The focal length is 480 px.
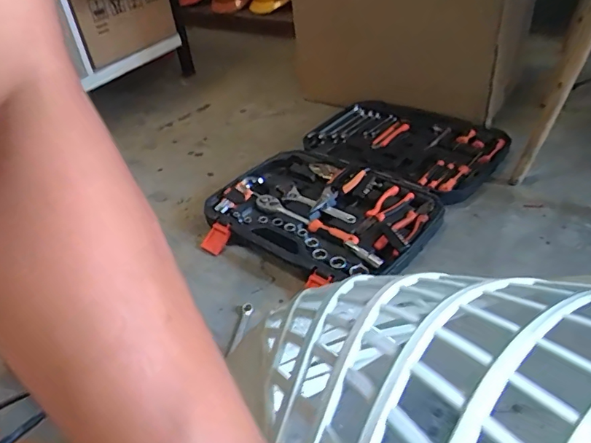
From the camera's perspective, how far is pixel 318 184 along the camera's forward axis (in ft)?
3.380

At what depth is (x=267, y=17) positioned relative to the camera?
6.077ft

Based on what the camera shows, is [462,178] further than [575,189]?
Yes

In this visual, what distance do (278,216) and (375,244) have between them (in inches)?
8.09

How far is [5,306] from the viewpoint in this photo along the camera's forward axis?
6.18 inches

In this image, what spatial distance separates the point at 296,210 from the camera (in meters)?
0.943

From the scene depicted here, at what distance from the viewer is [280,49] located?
1711mm

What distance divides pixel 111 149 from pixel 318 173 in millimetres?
875

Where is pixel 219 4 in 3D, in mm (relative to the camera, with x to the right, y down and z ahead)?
(-329, -943, 2084)

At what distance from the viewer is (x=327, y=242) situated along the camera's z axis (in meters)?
0.869

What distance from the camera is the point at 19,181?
16.6cm

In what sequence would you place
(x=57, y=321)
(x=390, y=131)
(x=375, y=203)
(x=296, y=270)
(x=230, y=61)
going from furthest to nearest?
(x=230, y=61) > (x=390, y=131) > (x=375, y=203) > (x=296, y=270) > (x=57, y=321)

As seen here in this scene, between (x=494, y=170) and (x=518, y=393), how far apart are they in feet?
2.824

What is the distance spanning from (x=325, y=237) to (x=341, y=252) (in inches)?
2.12

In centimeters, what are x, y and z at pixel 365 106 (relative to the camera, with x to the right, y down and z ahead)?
(18.9, -31.2, 129.2)

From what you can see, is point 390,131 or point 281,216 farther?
point 390,131

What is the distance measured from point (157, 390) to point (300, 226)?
0.760 m

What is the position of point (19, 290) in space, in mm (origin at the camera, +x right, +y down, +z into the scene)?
(-91, 23, 157)

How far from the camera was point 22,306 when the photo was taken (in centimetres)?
15.6

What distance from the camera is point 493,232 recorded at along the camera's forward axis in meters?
0.914

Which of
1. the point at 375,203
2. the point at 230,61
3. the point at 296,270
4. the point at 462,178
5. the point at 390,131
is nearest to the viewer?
the point at 296,270

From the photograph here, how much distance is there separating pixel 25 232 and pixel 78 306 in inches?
1.25

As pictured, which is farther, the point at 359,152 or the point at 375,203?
the point at 359,152
